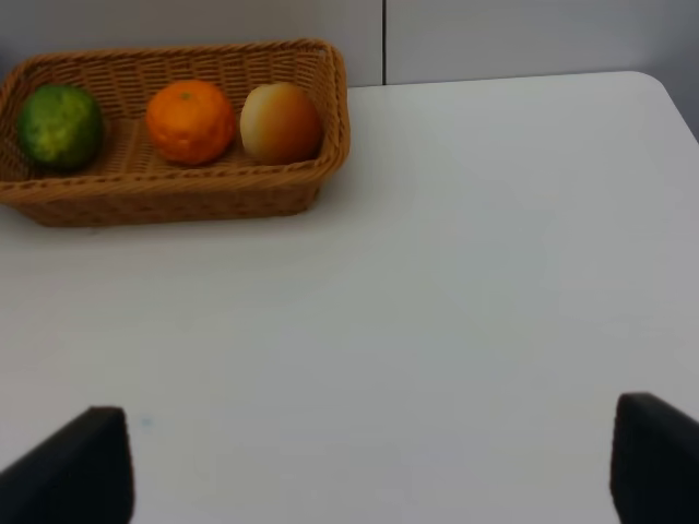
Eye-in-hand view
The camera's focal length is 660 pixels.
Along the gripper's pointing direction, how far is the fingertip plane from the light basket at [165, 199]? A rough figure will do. ~39cm.
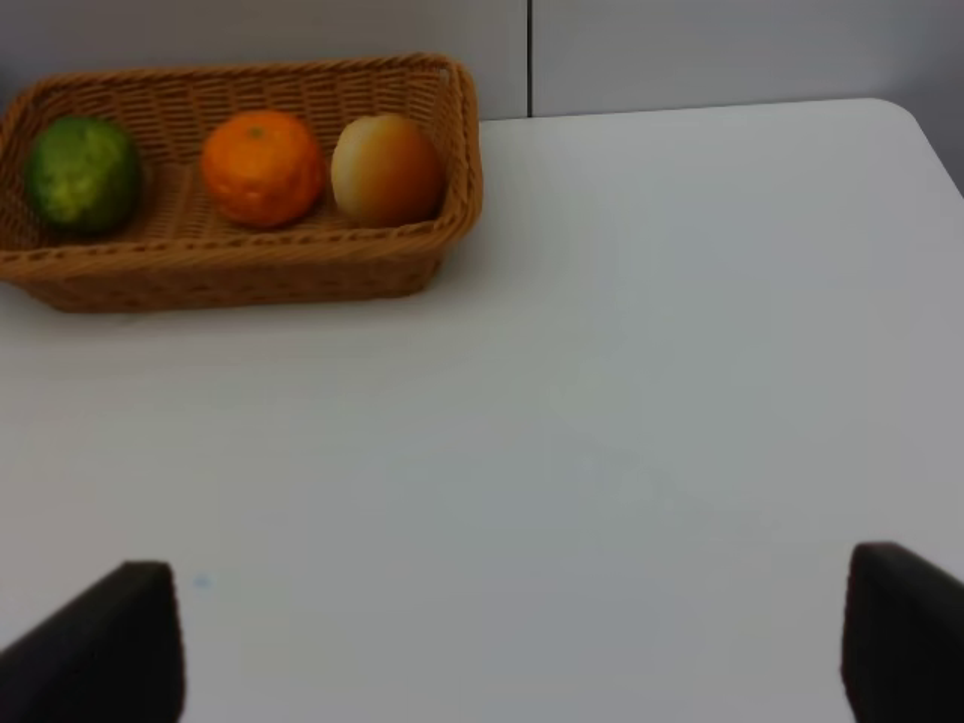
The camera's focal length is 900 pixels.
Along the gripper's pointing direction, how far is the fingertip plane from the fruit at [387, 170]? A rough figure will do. ~43cm.
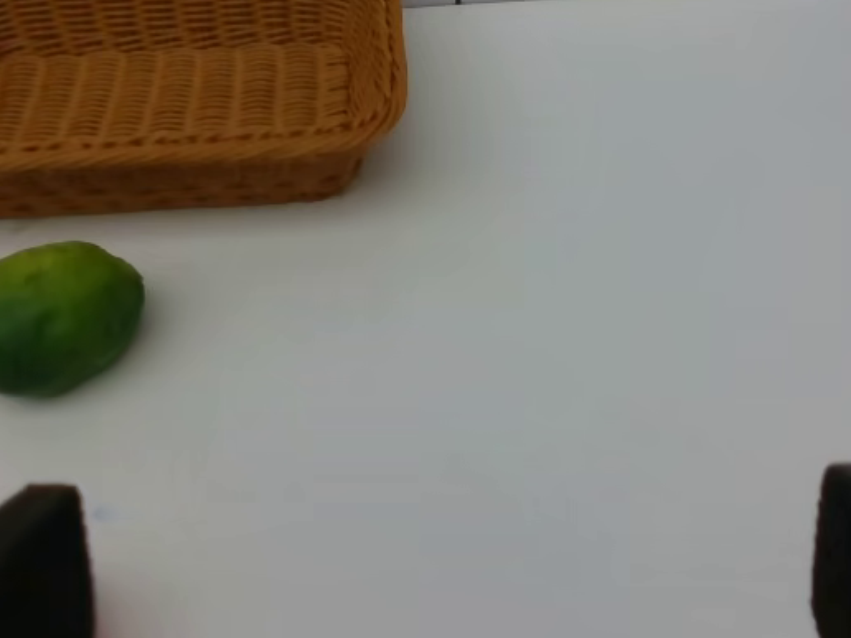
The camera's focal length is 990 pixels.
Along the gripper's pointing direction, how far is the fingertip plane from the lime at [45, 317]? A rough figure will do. ~29cm.
